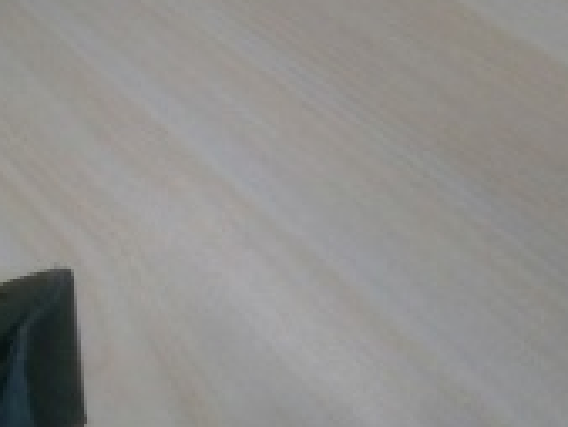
From the camera's viewpoint, the closer of the surface at x=566, y=68 and the surface at x=95, y=280 is the surface at x=95, y=280.
Depth comparison of the surface at x=404, y=65 and the surface at x=28, y=263: the farther is the surface at x=404, y=65.
The distance from the camera to the surface at x=263, y=129 is 0.18 meters.
The surface at x=15, y=102 lies at roughly 0.19 meters from the camera.
Looking through the camera, the surface at x=38, y=136 is about 0.18 meters away.
The surface at x=38, y=136 and the surface at x=404, y=65 sit about 0.09 meters from each other.
